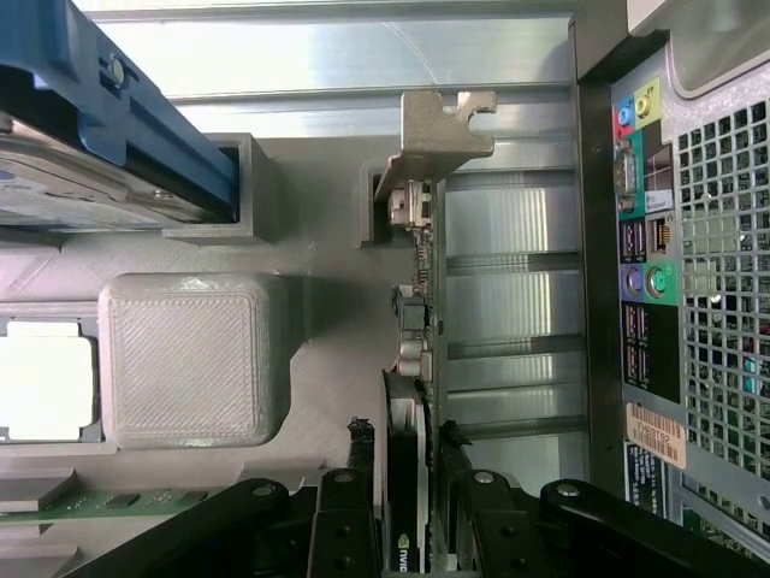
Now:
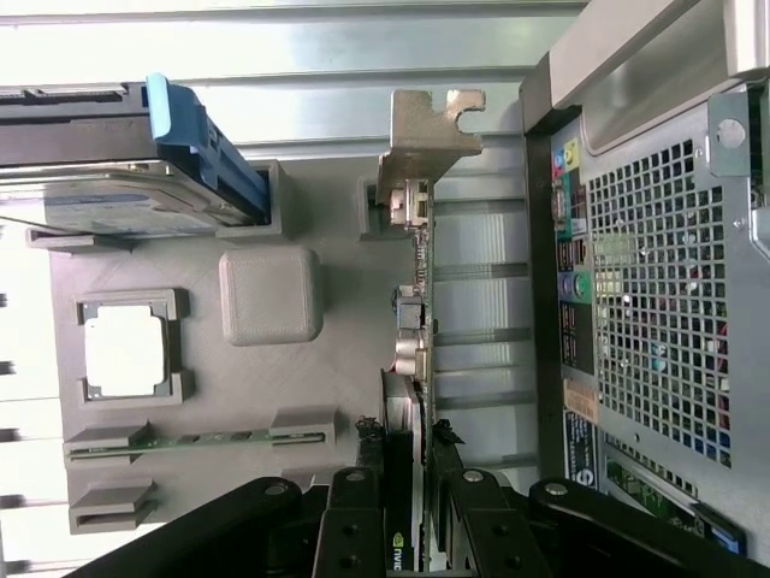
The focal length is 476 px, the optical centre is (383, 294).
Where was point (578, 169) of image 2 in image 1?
[658, 122]
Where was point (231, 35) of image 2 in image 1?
out of view
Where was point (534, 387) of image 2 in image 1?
[585, 411]
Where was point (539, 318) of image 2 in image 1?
[594, 324]
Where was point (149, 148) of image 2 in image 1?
out of view
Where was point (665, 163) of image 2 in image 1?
out of view
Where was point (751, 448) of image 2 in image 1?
out of view
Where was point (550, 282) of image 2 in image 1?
[608, 277]
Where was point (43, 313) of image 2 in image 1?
out of view
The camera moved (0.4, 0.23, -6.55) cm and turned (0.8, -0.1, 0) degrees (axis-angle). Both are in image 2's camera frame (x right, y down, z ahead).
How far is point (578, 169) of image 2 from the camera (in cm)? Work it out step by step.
Match in image 1: (658, 122)
Lens distortion: small
With the camera's turn undone = (658, 122) rotated by (-0.8, 0.1, 0) degrees = (658, 129)
Shift in x = 658 - 578 = 80 px
Pixels from centre = 658 - 383 = 275 px
Depth = (focal length * move right - pixels from centre * move ahead) / shift = (476 * 0.4 - 275 * (-6.55)) / 80 = (190.4 - (-1801.25)) / 80 = 1991.65 / 80 = 24.9 cm
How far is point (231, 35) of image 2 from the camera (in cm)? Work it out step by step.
Match in image 1: out of view, so can't triangulate
Depth by eye ≈ 28.0 cm
